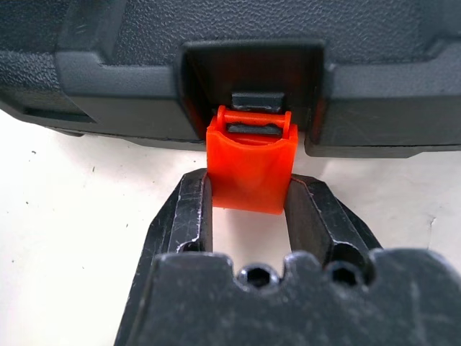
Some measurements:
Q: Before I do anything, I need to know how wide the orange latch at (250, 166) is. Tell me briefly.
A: Approximately 0.026 meters.
